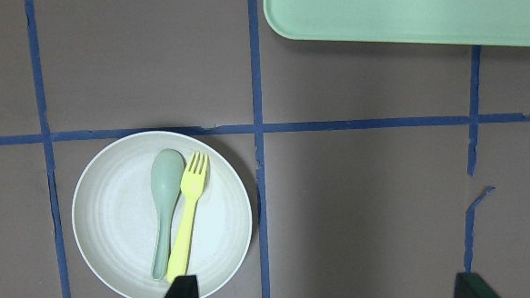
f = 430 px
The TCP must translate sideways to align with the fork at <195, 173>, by 5.0 in to the left.
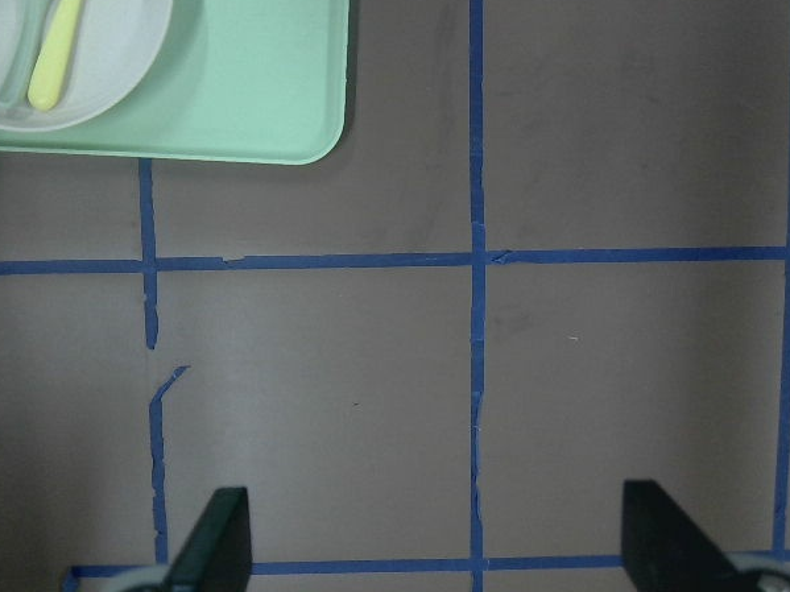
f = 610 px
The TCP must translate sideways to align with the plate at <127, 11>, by 7.8 in to the left.
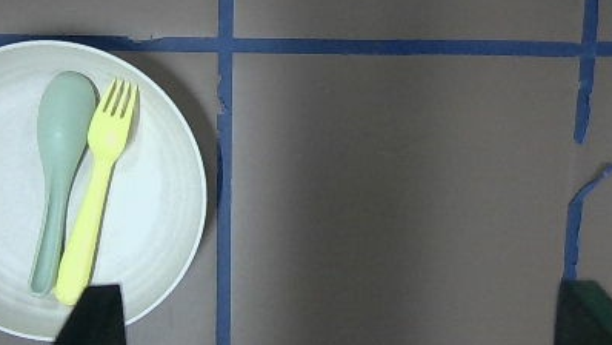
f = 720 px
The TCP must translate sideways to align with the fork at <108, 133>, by 5.2 in to the left.
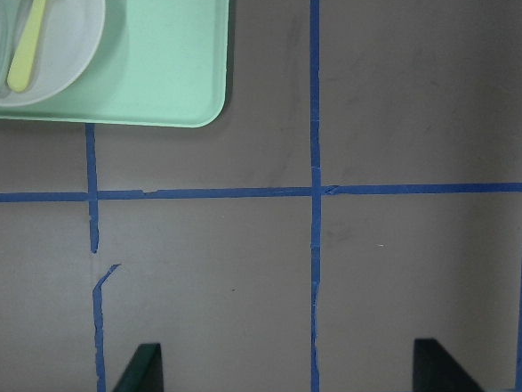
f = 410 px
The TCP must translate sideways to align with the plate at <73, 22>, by 8.0 in to the left.
